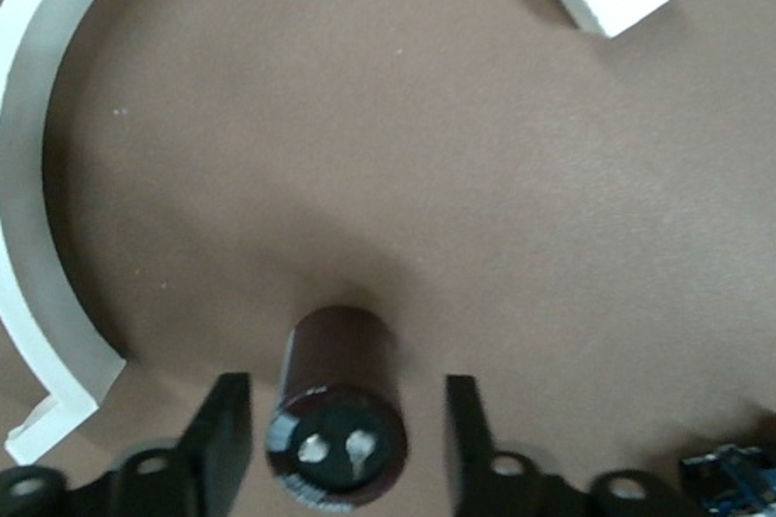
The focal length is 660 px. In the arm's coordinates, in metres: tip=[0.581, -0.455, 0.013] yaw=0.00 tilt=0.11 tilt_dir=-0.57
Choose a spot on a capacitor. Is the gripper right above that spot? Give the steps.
Capacitor: pixel (338, 429)
Spot straight below the gripper: (345, 435)
Offset right in the image ≈ -0.002 m
Offset up in the image ≈ 0.018 m
Image right, in the arm's axes = (cos(yaw), sin(yaw)) = (cos(0.00), sin(0.00)) = (1.000, 0.000)
Image up, in the arm's axes = (-sin(yaw), cos(yaw)) = (0.000, 1.000)
Move = offset right · image right + offset up · image up = -0.002 · (1.000, 0.000) + 0.018 · (0.000, 1.000) = (-0.002, 0.018) m
Goal = tip + move = (0.581, -0.455) + (-0.002, 0.018) = (0.579, -0.437) m
Length of the move = √((-0.002)² + 0.018²) = 0.018 m
Lined up (within 0.02 m)? 0.018 < 0.02, so yes
